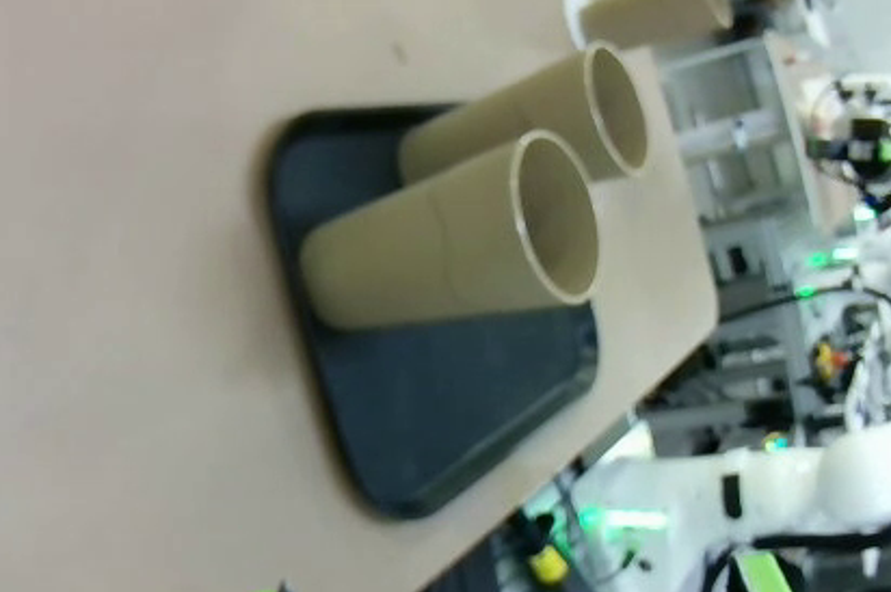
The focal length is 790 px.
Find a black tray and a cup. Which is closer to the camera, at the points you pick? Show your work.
Black tray: pixel (429, 400), depth ≈ 52.0 cm
Cup: pixel (496, 236), depth ≈ 35.3 cm
Compare the depths: 35.3 < 52.0
Closer to the camera: cup
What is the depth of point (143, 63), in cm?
38.3
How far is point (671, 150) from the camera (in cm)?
101.9
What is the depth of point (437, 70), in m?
0.599
